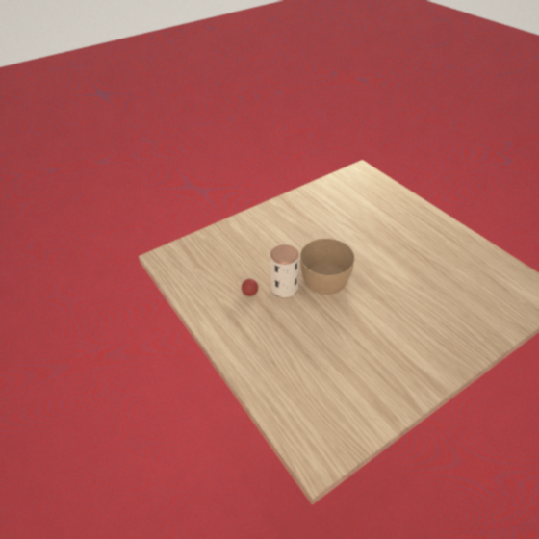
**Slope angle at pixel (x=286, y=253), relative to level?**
0°

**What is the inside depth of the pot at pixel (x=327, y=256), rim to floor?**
0.077 m

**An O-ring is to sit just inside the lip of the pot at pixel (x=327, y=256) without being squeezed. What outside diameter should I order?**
0.128 m

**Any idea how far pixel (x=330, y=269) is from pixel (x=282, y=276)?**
0.175 m

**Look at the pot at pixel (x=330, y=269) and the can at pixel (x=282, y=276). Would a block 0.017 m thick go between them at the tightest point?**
No

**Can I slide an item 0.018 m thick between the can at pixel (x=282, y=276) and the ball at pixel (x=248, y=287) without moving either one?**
Yes

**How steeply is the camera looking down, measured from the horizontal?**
45°

